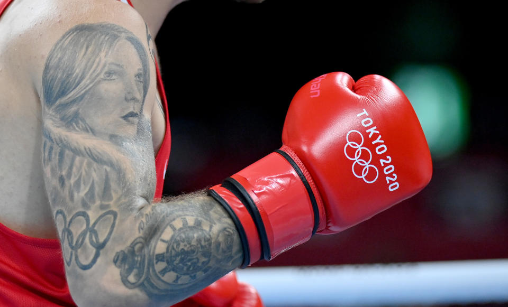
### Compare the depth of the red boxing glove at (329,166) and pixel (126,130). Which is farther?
the red boxing glove at (329,166)

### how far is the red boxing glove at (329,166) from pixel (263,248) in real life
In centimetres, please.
15.5 cm

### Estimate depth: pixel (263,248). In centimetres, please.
92.2 cm

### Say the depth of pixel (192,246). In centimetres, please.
85.8 cm

